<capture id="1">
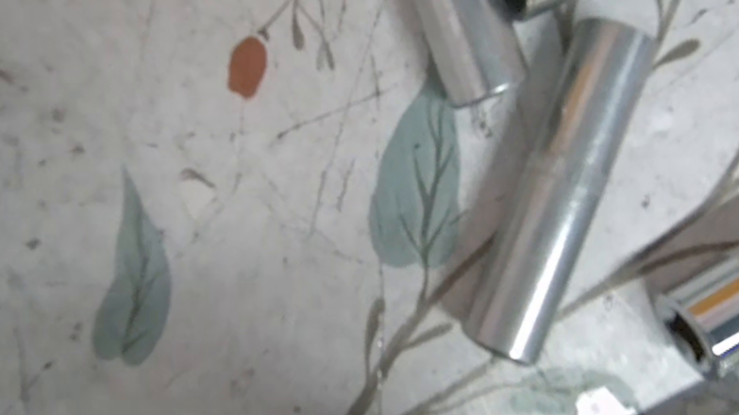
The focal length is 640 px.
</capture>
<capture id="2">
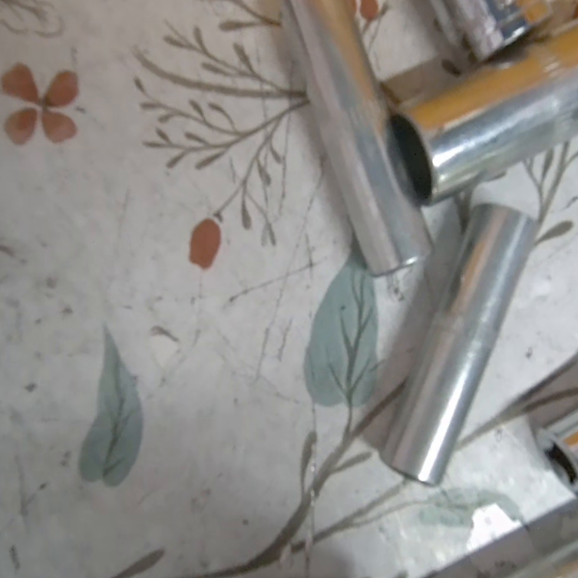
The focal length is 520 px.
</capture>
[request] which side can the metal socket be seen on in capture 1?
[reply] right
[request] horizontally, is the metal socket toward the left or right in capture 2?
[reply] right
